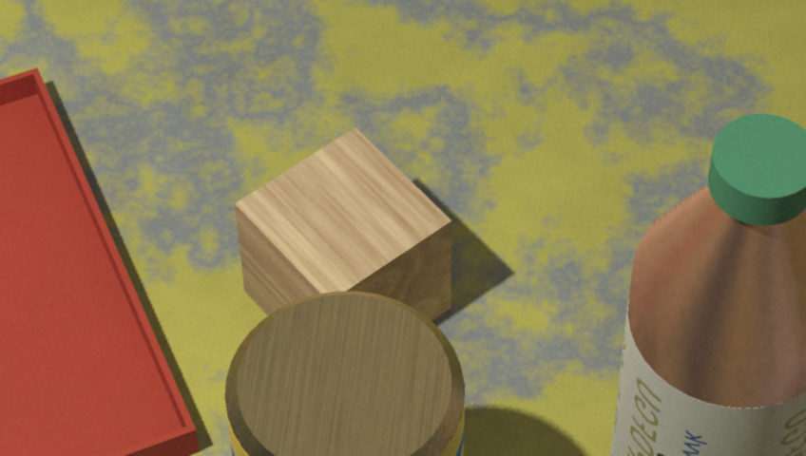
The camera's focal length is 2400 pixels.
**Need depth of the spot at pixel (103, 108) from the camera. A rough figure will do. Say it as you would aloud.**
Ninety-four centimetres.

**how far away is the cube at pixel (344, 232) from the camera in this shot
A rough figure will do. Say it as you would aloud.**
Eighty-four centimetres.

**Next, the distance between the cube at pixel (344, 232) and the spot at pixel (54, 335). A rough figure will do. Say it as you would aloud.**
Twelve centimetres.

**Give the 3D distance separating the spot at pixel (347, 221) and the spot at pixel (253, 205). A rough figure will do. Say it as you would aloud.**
Three centimetres.

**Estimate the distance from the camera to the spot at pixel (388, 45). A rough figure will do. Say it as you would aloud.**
Ninety-six centimetres.

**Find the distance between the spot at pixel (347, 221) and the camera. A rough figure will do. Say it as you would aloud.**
Eighty-four centimetres.

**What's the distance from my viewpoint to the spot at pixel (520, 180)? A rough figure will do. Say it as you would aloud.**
Ninety-two centimetres.

